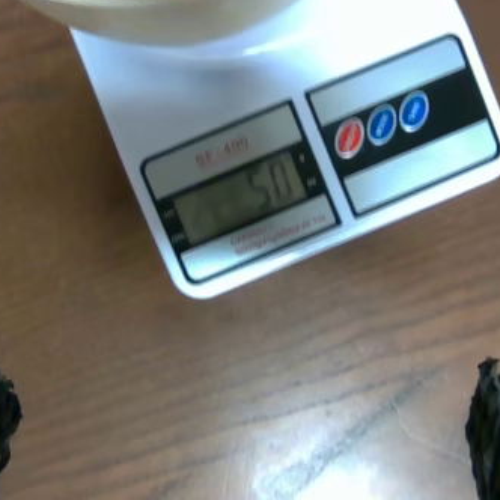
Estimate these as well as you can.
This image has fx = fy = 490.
(1) The scale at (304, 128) sits on which side of the fingers, left or right?
Solution: In this image, the scale sits on the gripper's right.
(2) How far ahead of the fingertips is the scale, measured along the gripper's pointing direction (metres)? No need to be exact.
Solution: Along where the gripper points, the separation between its tips and the scale is 0.13 m.
